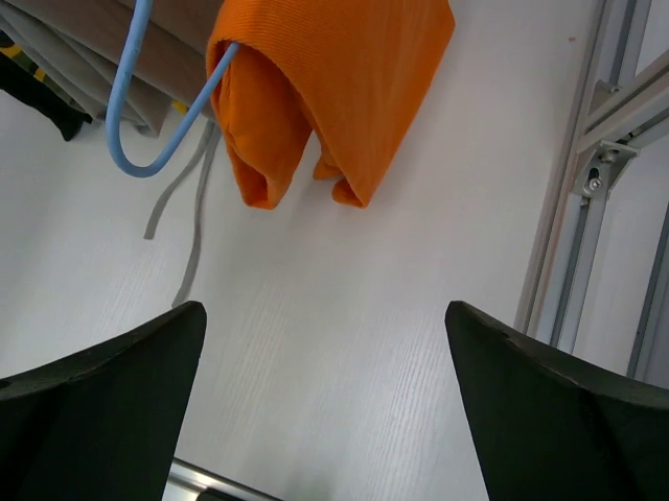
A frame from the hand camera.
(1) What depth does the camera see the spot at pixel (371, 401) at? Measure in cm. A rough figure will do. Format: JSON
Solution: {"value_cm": 41}
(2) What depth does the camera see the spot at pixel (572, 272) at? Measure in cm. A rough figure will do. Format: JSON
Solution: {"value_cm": 39}
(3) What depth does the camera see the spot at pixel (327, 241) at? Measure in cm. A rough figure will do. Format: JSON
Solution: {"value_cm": 43}
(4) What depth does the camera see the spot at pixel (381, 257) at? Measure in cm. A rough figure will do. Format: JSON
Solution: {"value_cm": 43}
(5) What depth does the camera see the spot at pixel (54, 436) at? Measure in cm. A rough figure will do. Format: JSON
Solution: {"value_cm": 7}
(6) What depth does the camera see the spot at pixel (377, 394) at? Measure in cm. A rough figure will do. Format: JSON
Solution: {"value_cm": 41}
